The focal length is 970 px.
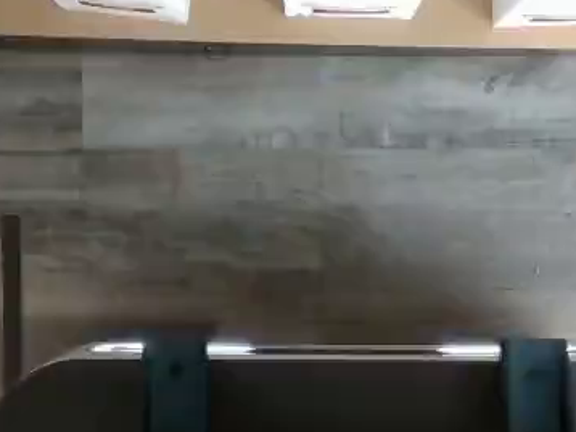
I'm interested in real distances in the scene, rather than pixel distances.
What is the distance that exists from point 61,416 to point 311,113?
45.3cm

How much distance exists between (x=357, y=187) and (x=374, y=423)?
0.388 metres

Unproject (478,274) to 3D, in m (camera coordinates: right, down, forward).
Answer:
(0.194, 0.060, 0.989)

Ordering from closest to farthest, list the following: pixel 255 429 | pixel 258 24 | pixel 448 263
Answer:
pixel 255 429, pixel 258 24, pixel 448 263

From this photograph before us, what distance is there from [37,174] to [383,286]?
0.374 metres

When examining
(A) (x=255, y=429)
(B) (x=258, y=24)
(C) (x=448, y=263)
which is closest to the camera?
(A) (x=255, y=429)

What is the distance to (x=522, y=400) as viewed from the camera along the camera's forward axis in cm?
62.5

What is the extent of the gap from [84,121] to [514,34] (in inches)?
17.20

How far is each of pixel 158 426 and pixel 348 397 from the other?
0.127 m

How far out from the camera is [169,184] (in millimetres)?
996

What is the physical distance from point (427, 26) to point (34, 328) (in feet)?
1.630

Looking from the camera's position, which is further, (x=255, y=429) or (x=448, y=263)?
(x=448, y=263)

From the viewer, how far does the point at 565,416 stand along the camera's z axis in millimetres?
623

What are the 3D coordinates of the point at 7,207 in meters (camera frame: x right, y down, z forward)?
(-0.290, -0.009, 0.999)

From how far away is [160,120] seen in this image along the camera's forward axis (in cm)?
99.8

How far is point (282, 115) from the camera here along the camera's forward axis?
995 millimetres

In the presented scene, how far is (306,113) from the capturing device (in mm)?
994

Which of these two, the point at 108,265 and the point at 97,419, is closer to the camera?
the point at 97,419

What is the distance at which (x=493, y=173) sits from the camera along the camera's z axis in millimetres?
991

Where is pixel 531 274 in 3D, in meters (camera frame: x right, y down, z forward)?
(0.247, 0.060, 0.989)

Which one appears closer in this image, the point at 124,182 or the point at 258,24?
the point at 258,24

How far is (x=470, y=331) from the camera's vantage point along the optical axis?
0.988 metres

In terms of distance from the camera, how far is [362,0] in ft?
2.753
